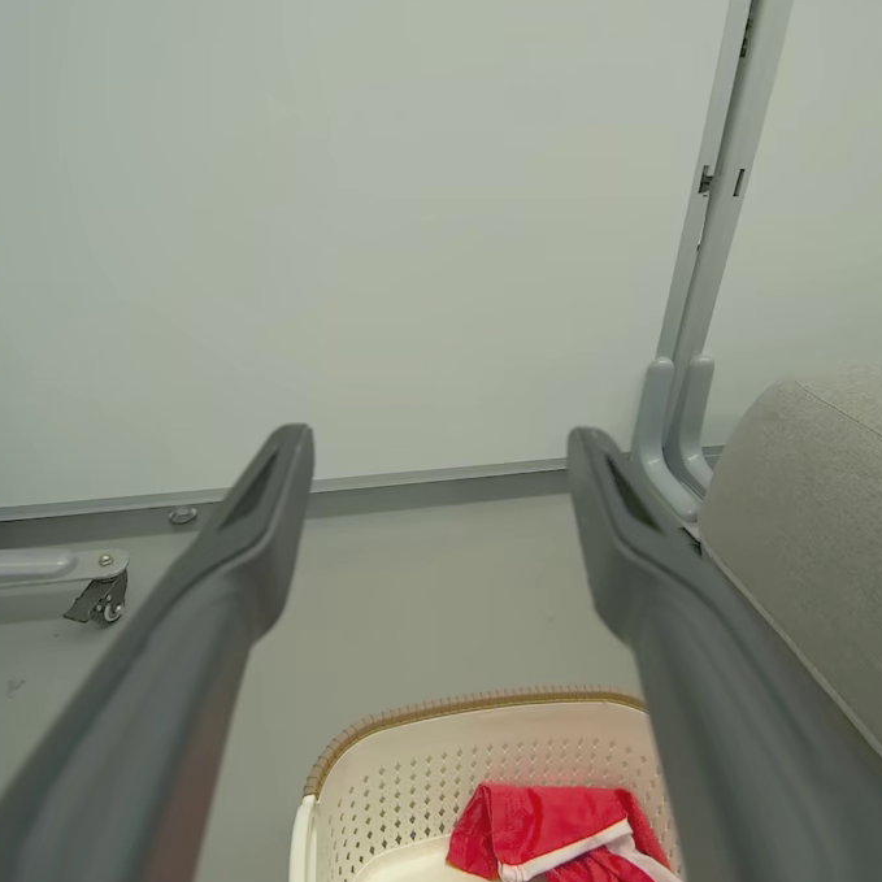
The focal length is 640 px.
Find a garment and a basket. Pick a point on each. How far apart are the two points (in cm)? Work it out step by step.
Garment: pixel (561, 833), depth ≈ 47.8 cm
Basket: pixel (405, 761), depth ≈ 47.5 cm
Difference in the image plane ≈ 13.2 cm
Depth difference = 47.8 - 47.5 = 0.3 cm
Total distance = sqrt(difference in the image plane^2 + depth difference^2) = sqrt(13.2^2 + 0.3^2) = 13.2 cm
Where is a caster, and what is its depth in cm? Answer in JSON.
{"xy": [100, 605], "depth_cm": 69.3}
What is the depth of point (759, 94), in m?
0.74
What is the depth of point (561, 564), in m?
0.83
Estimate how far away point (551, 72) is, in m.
0.68
